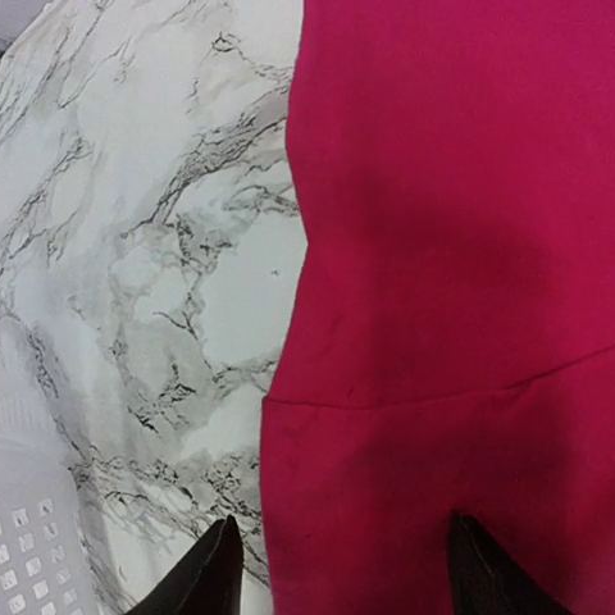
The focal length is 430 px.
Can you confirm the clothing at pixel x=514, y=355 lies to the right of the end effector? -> Yes
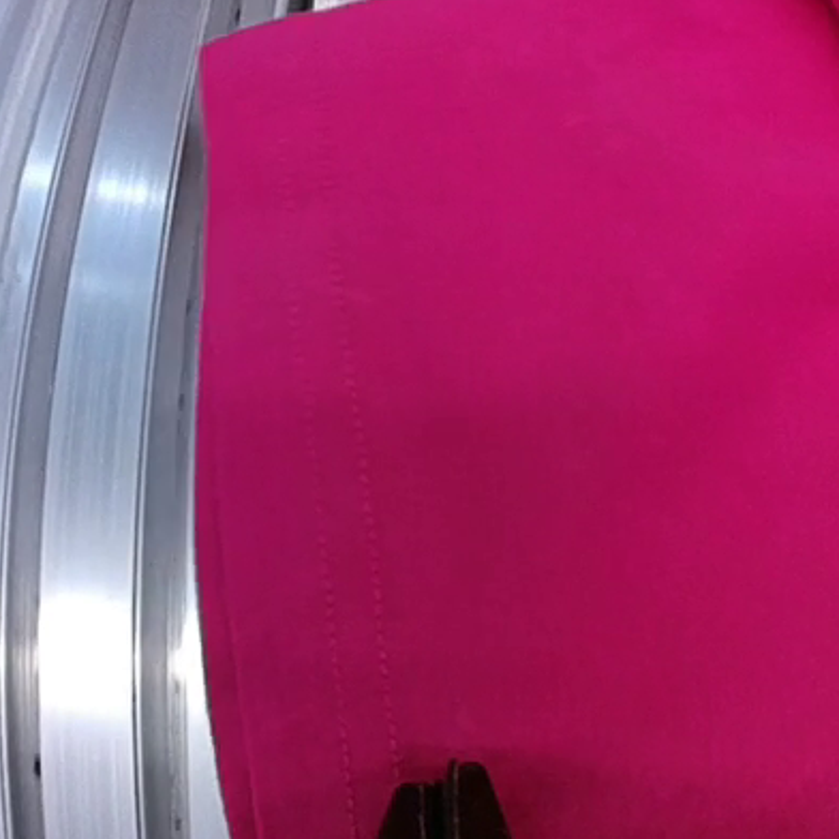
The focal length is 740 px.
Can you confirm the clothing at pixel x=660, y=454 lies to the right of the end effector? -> Yes
